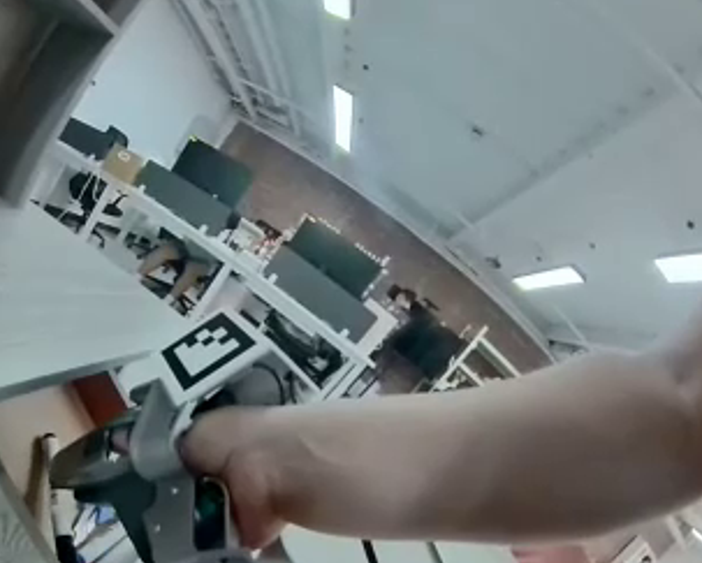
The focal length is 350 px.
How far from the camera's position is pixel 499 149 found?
10.369ft

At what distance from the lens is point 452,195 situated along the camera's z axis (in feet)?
14.216

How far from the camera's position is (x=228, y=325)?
207 mm

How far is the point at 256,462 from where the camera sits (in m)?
0.156

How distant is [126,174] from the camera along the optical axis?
7.302ft

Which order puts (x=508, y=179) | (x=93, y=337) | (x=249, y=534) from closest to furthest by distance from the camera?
(x=249, y=534)
(x=93, y=337)
(x=508, y=179)

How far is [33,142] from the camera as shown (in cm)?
34.4

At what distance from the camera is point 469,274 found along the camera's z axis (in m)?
5.065

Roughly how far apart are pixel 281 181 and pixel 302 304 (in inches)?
123.42

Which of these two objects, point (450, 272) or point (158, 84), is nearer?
point (158, 84)

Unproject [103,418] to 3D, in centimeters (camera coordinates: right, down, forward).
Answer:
(-25.2, 13.2, 28.0)

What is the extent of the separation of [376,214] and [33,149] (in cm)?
476.6

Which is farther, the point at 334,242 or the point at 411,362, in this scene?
the point at 411,362

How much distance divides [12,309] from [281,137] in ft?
17.240

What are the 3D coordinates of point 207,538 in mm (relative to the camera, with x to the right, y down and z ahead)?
(-61, 119, 124)

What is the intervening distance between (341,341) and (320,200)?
3.111 metres

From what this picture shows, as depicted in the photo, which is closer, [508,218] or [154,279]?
[154,279]

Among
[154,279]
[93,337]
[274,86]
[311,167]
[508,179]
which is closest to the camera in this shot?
[93,337]

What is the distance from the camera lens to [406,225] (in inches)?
198.29

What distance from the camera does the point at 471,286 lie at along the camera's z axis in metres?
5.038

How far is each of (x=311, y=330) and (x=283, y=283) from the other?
0.340 meters

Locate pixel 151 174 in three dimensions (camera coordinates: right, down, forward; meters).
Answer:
(-1.306, -0.827, 2.258)
